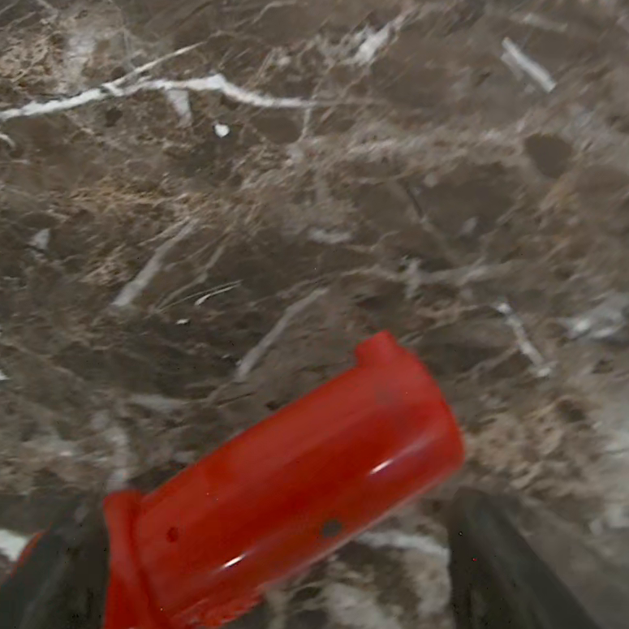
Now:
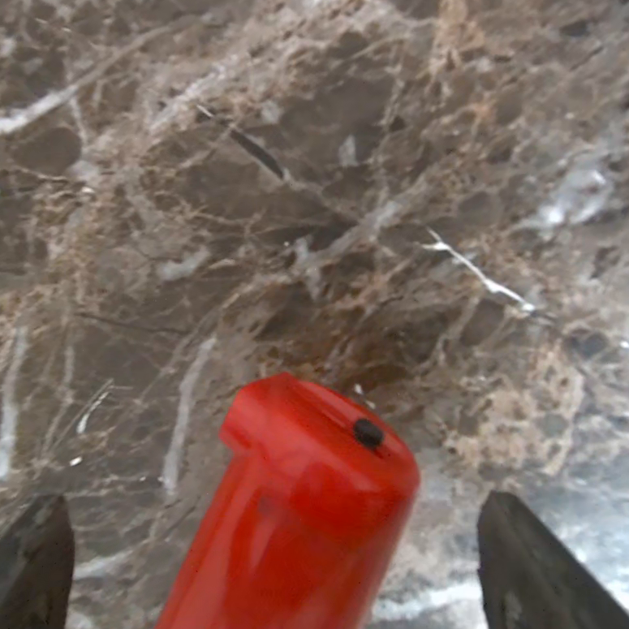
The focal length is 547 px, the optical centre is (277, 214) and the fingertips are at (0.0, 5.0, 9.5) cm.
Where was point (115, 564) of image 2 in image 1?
[170, 406]
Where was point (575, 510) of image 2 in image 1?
[524, 520]
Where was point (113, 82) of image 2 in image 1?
[340, 113]
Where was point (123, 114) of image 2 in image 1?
[337, 133]
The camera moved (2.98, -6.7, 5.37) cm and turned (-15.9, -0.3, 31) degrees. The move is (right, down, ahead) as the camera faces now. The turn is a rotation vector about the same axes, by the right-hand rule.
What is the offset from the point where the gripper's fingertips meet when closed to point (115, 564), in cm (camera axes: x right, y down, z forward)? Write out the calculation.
Match in image 1: (170, 406)
Lens distortion: small
Corrected for the turn = (170, 406) rotated by (15.9, 0.3, -31) degrees = (248, 278)
Shift in y = 278 - 564 = -286 px
Pixels from centre = 278 - 214 = 64 px
Depth = (focal length * move down - pixels from centre * move ahead) / shift = (547 * (-6.7) - 64 * 5.37) / (-286) = (-3664.9 - 343.68) / (-286) = -4008.58 / (-286) = 14.0 cm
Right of the camera ~ -4.1 cm
Down from the camera ~ 8.4 cm
Offset = (right, down, depth) - fingertips = (-4.1, 8.4, 14.0) - (0.0, 5.0, 9.5) = (-4.1, 3.4, 4.5) cm
Between the fingers? no
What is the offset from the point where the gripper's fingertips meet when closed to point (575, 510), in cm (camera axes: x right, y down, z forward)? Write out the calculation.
Match in image 1: (524, 520)
Lens distortion: small
Corrected for the turn = (524, 520) rotated by (15.9, 0.3, -31) degrees = (585, 198)
Shift in y = 198 - 510 = -312 px
Pixels from centre = 198 - 214 = -16 px
Depth = (focal length * move down - pixels from centre * move ahead) / shift = (547 * (-6.7) - (-16) * 5.37) / (-312) = (-3664.9 - (-85.92)) / (-312) = -3578.98 / (-312) = 11.5 cm
Right of the camera ~ 6.3 cm
Down from the camera ~ 5.9 cm
Offset = (right, down, depth) - fingertips = (6.3, 5.9, 11.5) - (0.0, 5.0, 9.5) = (6.3, 0.9, 2.0) cm
Between the fingers? no
